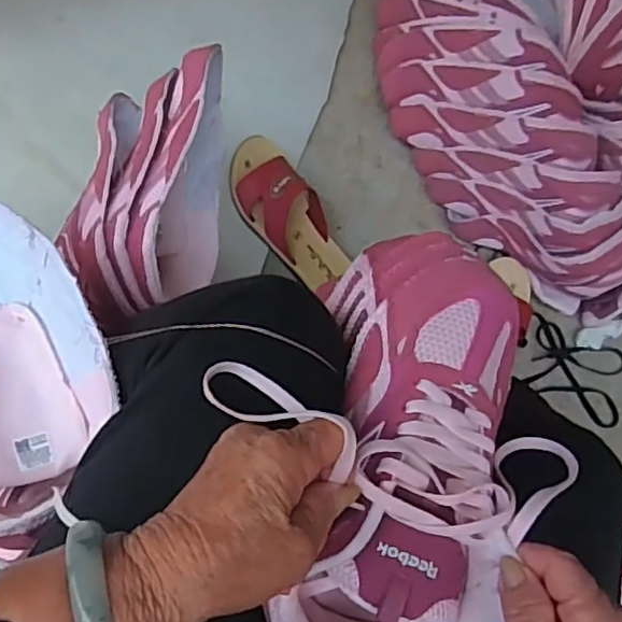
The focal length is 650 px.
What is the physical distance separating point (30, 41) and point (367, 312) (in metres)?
0.604

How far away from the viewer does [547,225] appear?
77.5 centimetres

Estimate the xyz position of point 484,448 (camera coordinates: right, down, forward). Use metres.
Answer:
(0.094, 0.076, 0.354)

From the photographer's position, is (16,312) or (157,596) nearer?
(157,596)

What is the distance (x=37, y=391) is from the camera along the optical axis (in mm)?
475

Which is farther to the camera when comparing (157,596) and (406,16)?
(406,16)

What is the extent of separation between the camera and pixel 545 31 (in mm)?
812

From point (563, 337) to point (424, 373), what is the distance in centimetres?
57.5

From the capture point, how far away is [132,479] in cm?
35.2

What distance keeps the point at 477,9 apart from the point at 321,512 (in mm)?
716

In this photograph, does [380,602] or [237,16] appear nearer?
[380,602]

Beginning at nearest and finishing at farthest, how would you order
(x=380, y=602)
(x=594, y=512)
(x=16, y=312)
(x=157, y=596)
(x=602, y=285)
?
(x=157, y=596)
(x=380, y=602)
(x=594, y=512)
(x=16, y=312)
(x=602, y=285)

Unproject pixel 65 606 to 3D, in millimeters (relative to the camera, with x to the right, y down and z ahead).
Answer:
(-89, 106, 221)

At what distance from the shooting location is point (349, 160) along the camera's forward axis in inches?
35.10

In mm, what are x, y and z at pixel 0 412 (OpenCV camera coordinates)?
(-228, 75, 465)

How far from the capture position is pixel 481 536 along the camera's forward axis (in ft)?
1.080

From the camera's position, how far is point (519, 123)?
0.780 m

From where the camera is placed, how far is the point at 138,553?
0.240m

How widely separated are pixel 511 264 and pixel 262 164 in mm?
336

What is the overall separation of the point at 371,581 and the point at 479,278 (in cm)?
18.5

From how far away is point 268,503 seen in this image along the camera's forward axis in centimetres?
25.2

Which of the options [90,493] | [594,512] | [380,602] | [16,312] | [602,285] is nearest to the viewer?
[380,602]

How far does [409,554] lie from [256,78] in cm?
77.6
